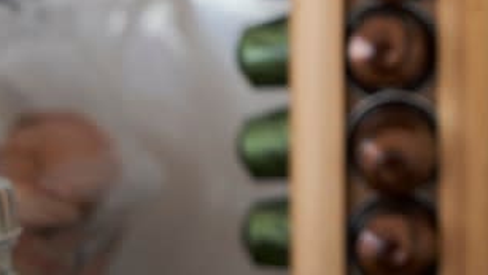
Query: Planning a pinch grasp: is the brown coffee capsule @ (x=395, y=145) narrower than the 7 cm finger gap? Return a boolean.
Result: true
